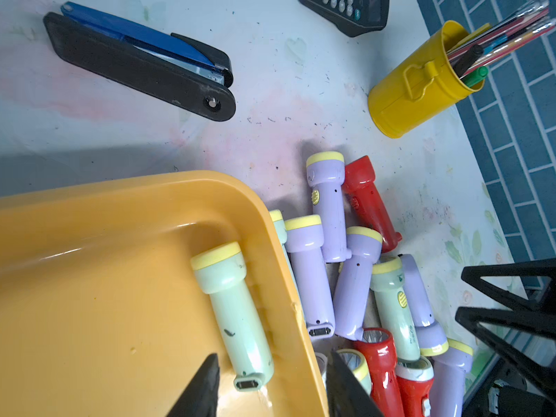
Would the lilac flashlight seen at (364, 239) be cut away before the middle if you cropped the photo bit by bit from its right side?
Yes

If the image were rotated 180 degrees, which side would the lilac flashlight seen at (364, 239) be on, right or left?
Left

